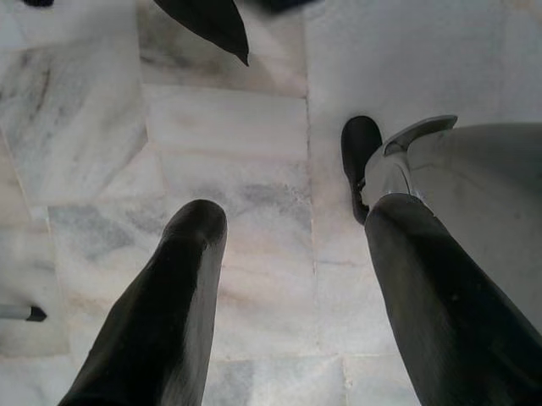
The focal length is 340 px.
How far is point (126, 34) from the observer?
598mm

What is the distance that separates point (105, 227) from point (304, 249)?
1.282 feet

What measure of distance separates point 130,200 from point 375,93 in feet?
1.593

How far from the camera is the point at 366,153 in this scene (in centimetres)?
55.1

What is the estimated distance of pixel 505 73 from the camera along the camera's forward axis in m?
0.535

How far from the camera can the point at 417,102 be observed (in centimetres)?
55.8

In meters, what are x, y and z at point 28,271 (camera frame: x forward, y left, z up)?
(0.702, 0.506, -0.135)

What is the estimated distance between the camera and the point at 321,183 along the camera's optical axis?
1.993ft

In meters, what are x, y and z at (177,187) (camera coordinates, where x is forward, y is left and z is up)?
(0.635, 0.176, 0.037)

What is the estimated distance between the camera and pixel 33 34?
62.0 centimetres

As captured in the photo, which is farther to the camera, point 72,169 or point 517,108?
point 72,169

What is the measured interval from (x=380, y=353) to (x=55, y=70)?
81.5cm

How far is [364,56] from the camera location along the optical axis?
55.5 cm

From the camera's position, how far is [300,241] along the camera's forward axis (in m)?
0.633

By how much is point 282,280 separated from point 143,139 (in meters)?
0.372

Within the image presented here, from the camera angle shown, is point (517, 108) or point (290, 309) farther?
point (290, 309)

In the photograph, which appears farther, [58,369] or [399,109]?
[58,369]

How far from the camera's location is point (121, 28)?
1.959ft

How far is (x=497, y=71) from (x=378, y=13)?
210mm

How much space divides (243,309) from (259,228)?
6.80 inches

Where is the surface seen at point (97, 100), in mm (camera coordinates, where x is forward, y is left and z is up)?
(623, 322, 198)
